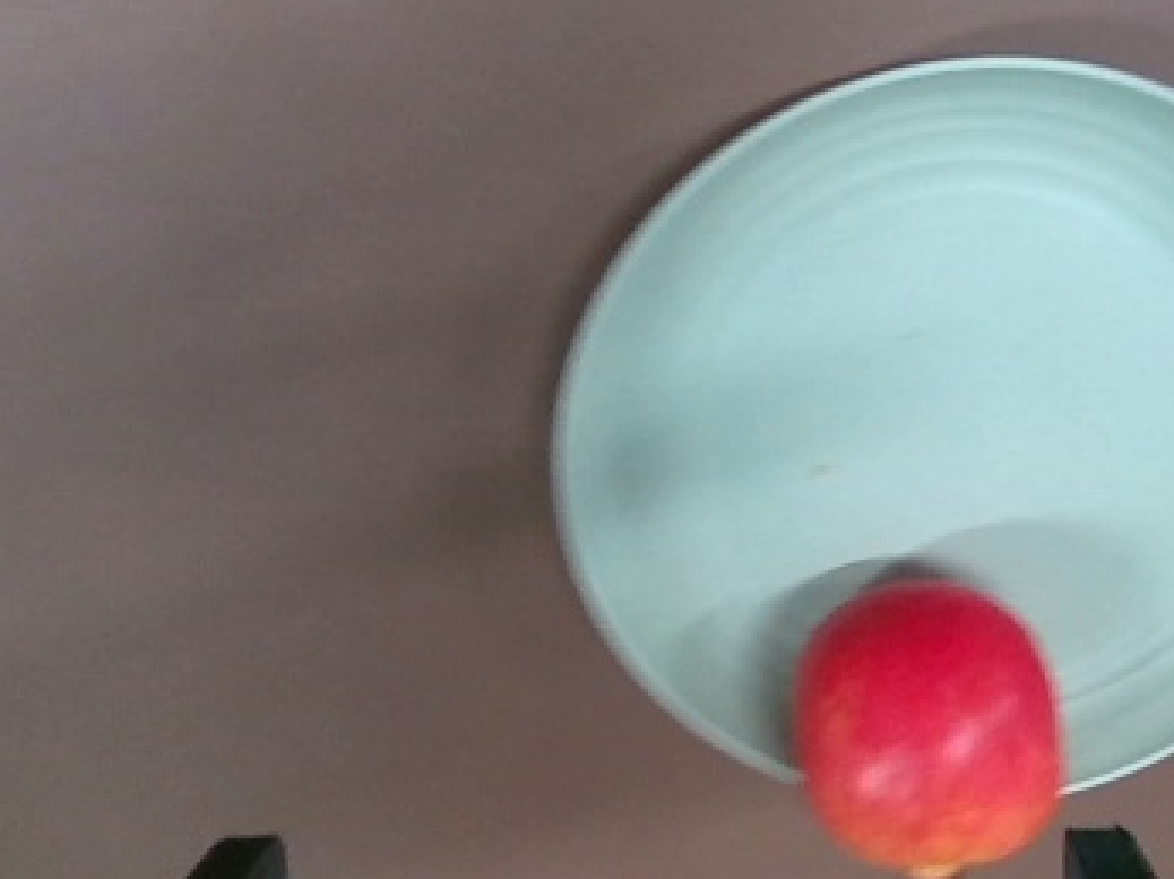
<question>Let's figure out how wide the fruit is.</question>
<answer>Somewhere near 82 mm.</answer>
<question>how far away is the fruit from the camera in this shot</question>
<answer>Its depth is about 349 mm.</answer>
